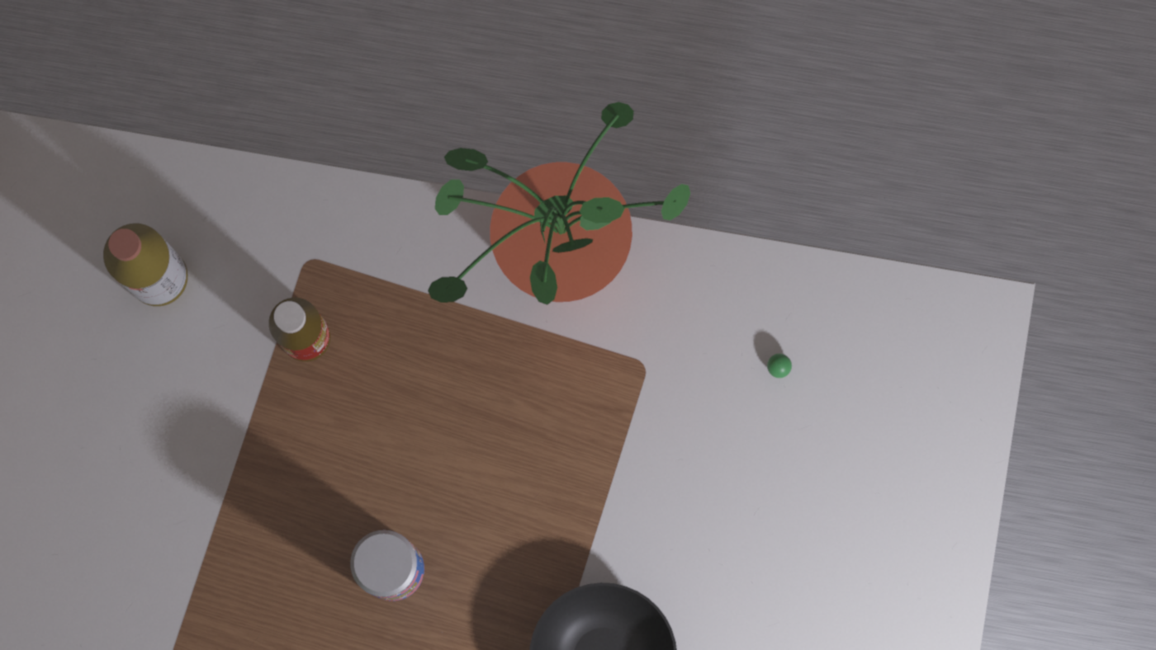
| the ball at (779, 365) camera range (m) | 2.75 |
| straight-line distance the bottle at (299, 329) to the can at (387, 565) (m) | 0.25 |
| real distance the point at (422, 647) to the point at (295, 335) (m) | 0.36 |
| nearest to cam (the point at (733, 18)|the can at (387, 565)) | can at (387, 565) |
